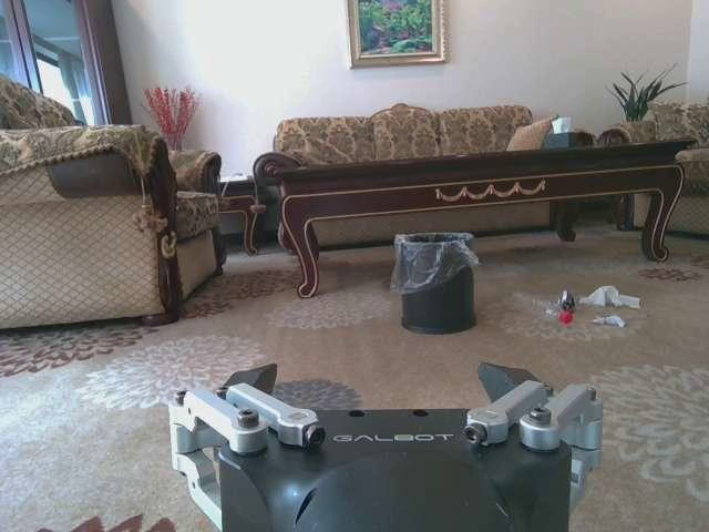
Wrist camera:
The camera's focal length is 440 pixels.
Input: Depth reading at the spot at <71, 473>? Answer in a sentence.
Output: The spot at <71, 473> sits about 0.71 m away.
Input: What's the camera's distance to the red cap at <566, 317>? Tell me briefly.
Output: Roughly 1.17 m.
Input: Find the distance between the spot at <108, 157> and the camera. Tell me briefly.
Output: Depth: 1.25 m.
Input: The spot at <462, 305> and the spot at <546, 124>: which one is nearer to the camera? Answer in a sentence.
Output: The spot at <462, 305> is nearer the lens.
